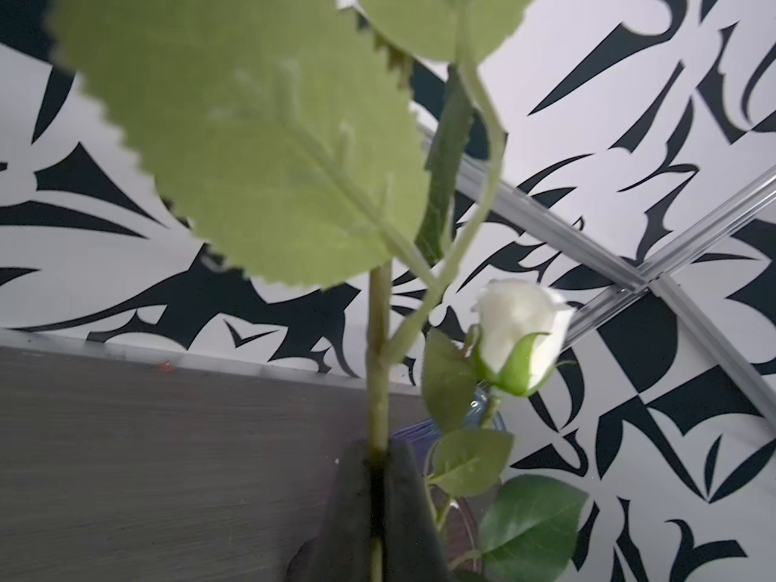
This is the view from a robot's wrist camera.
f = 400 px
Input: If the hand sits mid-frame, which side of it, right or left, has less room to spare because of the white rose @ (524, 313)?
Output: Right
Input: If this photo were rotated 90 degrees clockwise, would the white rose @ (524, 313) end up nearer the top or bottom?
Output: Bottom
